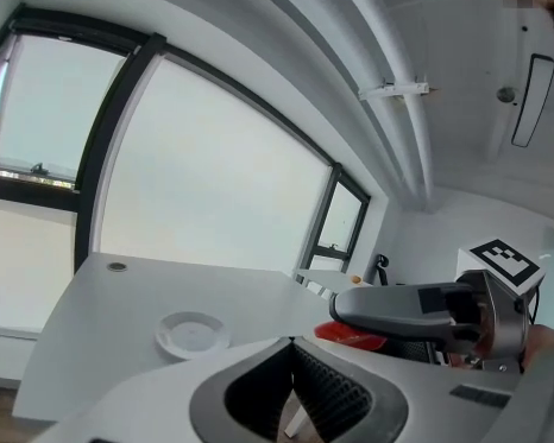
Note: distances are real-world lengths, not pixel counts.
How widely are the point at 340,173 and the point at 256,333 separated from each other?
5.543 ft

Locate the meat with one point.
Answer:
[340,333]

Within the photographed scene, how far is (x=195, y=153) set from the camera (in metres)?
0.99

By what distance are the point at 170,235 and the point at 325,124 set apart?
3.958 ft

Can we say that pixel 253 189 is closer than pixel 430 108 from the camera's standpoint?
Yes

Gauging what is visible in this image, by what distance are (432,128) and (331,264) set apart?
259.9cm

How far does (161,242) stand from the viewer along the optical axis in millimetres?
947

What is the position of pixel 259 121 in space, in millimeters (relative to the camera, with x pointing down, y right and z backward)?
(-697, -125, -1201)

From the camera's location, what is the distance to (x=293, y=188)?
1.51 m

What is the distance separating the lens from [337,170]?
1678 mm

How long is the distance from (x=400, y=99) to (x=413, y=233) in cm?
228.5

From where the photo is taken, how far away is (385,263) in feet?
7.21

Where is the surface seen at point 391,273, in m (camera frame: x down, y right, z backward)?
(0.830, 1.909, -2.556)

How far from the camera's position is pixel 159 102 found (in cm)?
80.7

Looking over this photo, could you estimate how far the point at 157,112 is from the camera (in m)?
0.81

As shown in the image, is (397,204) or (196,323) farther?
(397,204)

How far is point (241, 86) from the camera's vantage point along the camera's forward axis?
1000mm

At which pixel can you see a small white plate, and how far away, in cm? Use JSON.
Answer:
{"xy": [190, 333], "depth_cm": 30.9}

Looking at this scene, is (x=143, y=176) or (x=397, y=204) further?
(x=397, y=204)
